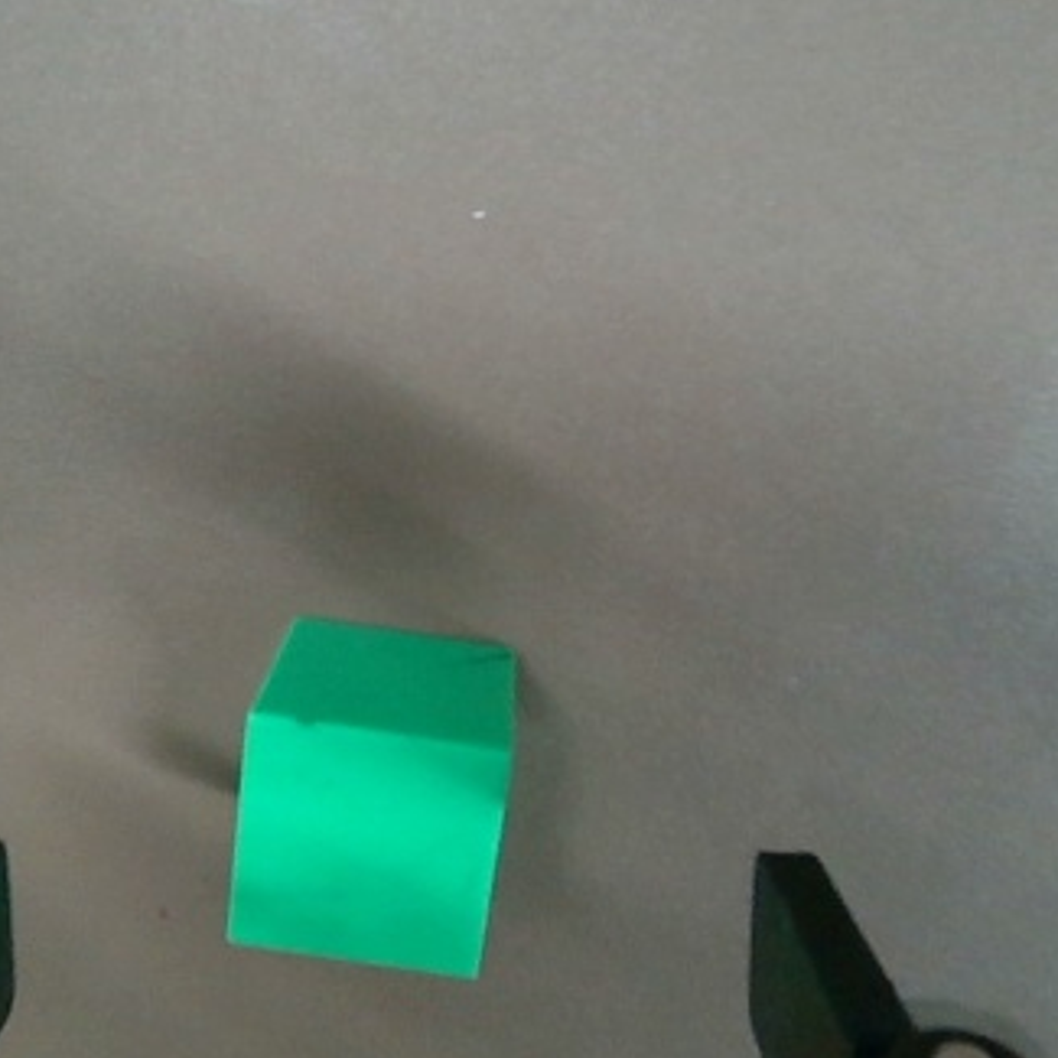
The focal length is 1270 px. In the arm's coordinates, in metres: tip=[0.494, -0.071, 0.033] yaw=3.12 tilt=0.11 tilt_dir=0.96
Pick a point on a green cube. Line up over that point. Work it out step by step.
Green cube: pixel (372, 799)
Going straight down, the gripper lands at: (383, 930)
Gap right in the image ≈ 0.001 m
Gap up in the image ≈ 0.023 m
Image right, in the arm's axes = (cos(yaw), sin(yaw)) = (cos(3.12), sin(3.12)) = (-1.000, 0.022)
Image up, in the arm's axes = (-sin(yaw), cos(yaw)) = (-0.022, -1.000)
Move = gap right · image right + gap up · image up = 0.001 · (-1.000, 0.022) + 0.023 · (-0.022, -1.000) = (-0.002, -0.023) m
Goal = tip + move = (0.494, -0.071) + (-0.002, -0.023) = (0.492, -0.094) m
Distance to move = √((-0.002)² + (-0.023)²) = 0.023 m
Lined up before moving (within 0.02 m)? 0.023 ≥ 0.02, so no
